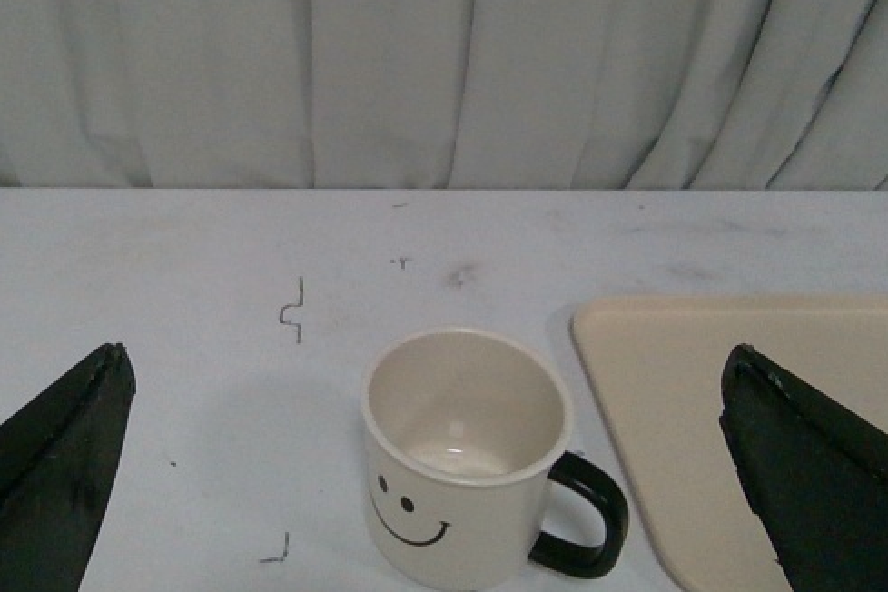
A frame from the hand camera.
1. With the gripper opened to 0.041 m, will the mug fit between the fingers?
No
